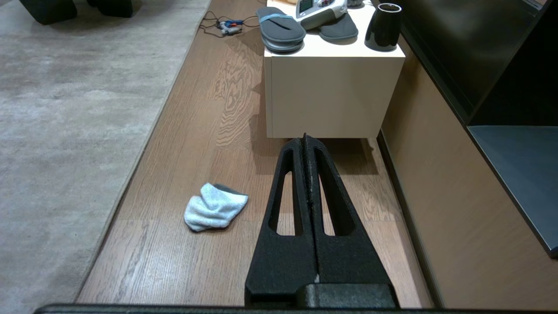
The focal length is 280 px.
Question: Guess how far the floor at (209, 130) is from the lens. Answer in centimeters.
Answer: 113.8 centimeters.

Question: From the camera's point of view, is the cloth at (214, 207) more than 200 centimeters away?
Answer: Nope.

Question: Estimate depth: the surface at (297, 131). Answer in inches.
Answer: 37.2 inches.

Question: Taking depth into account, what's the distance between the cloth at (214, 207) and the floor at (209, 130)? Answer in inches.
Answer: 15.9 inches.

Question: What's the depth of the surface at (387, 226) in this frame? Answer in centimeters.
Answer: 85.3 centimeters.

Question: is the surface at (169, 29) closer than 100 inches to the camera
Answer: Yep.

